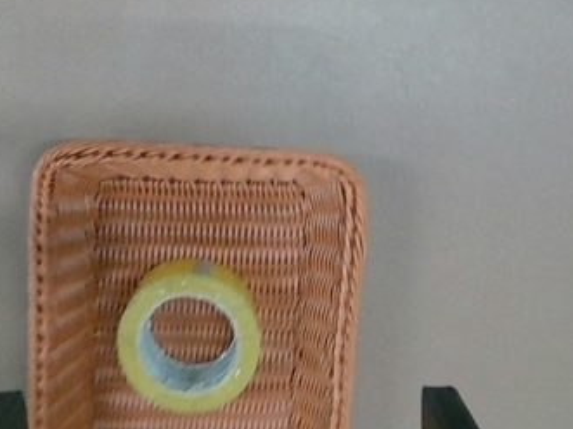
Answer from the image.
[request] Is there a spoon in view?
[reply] No, there isn't.
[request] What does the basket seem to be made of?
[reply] Woven wicker or plastic rattan
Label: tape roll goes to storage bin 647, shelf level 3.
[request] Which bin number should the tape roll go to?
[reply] The tape roll should go to bin 647.
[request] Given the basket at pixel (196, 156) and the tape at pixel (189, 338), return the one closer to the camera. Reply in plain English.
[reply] Going with the basket.
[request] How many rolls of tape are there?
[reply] There is one roll of tape.
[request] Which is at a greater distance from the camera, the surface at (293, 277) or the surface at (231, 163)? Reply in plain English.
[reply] My answer is the surface at (293, 277).
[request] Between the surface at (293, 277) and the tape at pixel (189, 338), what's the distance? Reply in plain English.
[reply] They're about 10.2 cm apart.
